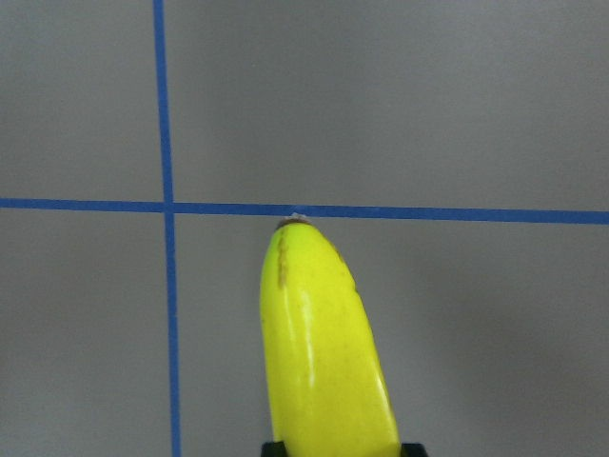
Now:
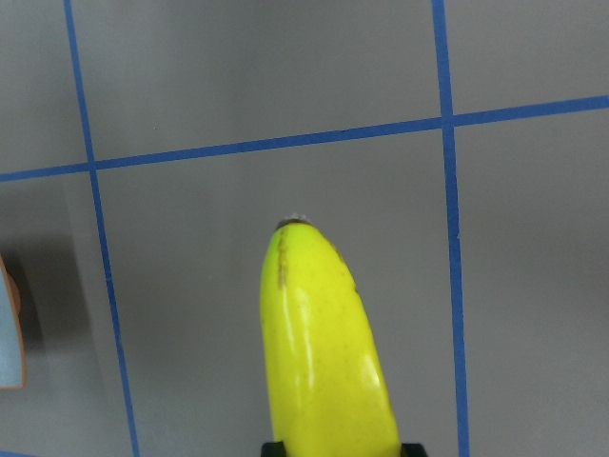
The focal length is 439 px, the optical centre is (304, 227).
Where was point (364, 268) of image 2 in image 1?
[95, 335]
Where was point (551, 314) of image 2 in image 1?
[248, 396]
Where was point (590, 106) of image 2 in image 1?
[283, 212]
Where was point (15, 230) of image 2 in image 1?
out of view
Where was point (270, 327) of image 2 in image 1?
moved
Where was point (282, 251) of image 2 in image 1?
moved
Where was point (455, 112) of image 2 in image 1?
[176, 200]
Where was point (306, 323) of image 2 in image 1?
moved
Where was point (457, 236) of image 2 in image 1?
[174, 314]
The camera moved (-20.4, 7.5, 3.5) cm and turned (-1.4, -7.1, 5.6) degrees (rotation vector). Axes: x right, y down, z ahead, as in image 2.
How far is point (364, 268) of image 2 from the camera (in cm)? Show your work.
In image 1: (95, 335)
Lens distortion: small
Without the rotation = (95, 335) rotated by (1.4, 7.1, -5.6) degrees = (169, 335)
Parallax in x = 169 - 364 = -195 px
Pixels from centre = 169 - 304 = -135 px
Depth = (focal length × move right - pixels from centre × move ahead) / parallax = (439 × (-20.4) - (-135) × 3.5) / (-195) = (-8955.6 - (-472.5)) / (-195) = -8483.1 / (-195) = 43.5 cm
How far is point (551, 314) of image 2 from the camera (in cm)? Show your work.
In image 1: (248, 396)
Lens distortion: small
Without the rotation = (248, 396) rotated by (1.4, 7.1, -5.6) degrees = (319, 385)
Parallax in x = 319 - 551 = -232 px
Pixels from centre = 319 - 304 = 15 px
Depth = (focal length × move right - pixels from centre × move ahead) / parallax = (439 × (-20.4) - 15 × 3.5) / (-232) = (-8955.6 - 52.5) / (-232) = -9008.1 / (-232) = 38.8 cm
